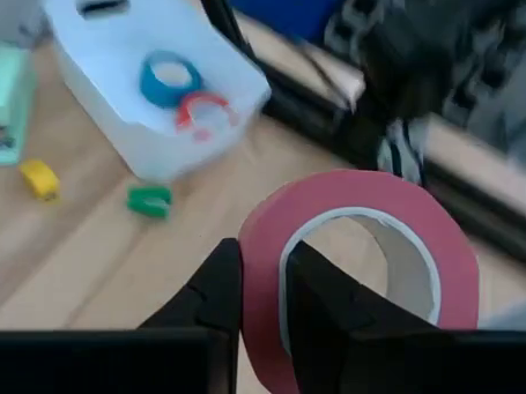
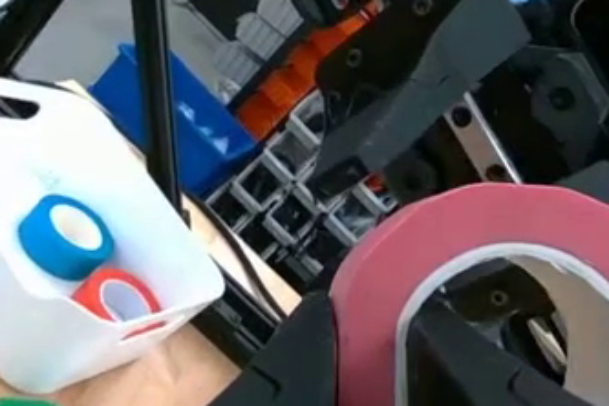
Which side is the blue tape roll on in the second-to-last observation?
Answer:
left
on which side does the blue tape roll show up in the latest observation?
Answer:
left
